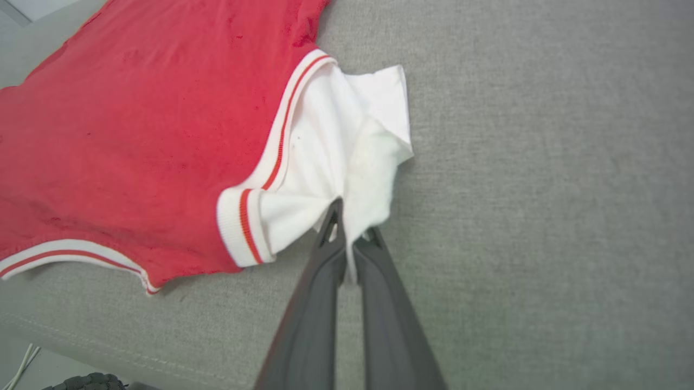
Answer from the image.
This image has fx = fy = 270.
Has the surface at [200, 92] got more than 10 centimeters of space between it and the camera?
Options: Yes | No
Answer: Yes
